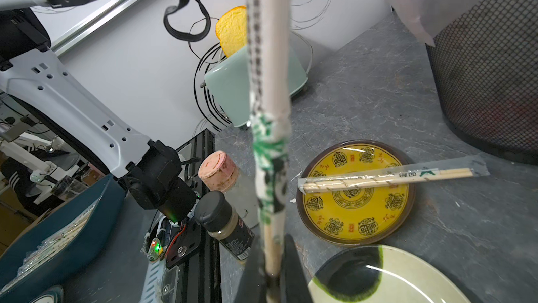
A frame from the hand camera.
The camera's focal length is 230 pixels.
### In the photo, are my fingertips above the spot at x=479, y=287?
Yes

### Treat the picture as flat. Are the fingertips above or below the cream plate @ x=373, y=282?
Above

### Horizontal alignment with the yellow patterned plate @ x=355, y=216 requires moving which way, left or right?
Right

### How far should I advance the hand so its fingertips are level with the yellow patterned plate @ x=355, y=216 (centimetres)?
13.4 cm

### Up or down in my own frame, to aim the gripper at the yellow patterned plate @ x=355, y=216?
Down

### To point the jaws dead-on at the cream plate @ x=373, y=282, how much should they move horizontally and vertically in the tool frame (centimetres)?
9.7 cm right / 14.2 cm down

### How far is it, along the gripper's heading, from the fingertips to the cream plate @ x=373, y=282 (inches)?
2.6 in

